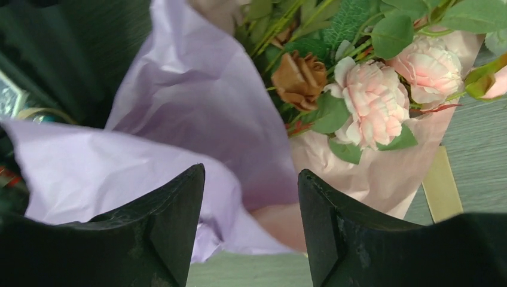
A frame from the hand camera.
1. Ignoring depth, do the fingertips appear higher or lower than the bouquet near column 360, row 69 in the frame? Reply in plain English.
In the frame, the fingertips appear lower than the bouquet near column 360, row 69.
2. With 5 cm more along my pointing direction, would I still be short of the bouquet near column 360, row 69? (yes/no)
yes
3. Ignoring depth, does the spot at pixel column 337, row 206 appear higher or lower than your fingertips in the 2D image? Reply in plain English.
The spot at pixel column 337, row 206 is lower in the 2D image.
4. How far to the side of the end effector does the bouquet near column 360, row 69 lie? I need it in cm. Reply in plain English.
8.2 cm right to line up with the bouquet near column 360, row 69.
